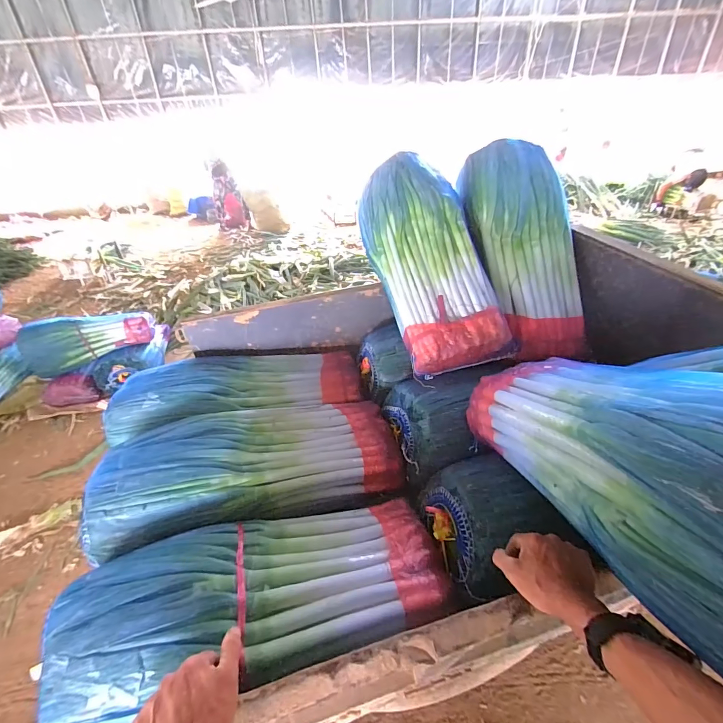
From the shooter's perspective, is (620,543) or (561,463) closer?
(620,543)

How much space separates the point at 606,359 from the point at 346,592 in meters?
0.987

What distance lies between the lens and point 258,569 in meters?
0.629

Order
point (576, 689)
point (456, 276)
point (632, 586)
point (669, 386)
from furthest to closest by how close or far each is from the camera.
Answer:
point (576, 689) → point (456, 276) → point (669, 386) → point (632, 586)

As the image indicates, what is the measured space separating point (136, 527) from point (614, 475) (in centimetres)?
79.7

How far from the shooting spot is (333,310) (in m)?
1.164

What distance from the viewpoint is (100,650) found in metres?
0.527

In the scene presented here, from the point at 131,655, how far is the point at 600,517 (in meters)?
0.663

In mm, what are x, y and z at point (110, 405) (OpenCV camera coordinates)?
(-655, 115, 953)

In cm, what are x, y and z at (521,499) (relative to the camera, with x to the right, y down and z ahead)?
(27.4, 23.7, 62.7)

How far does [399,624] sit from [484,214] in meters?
0.986

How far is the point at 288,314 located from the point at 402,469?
573 mm

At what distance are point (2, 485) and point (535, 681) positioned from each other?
7.874 feet

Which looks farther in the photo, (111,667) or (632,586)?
(111,667)

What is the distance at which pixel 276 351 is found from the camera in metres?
1.185

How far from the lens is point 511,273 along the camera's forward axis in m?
1.002

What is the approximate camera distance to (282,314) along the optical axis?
112.1cm

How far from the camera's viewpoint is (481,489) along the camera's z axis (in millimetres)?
682

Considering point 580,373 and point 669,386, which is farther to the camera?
point 580,373

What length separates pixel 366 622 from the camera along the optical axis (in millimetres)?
604

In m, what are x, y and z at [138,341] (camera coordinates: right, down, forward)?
(-1.311, -0.118, 2.147)

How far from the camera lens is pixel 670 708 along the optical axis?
29.5cm

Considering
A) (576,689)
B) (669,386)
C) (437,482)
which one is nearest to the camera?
(669,386)
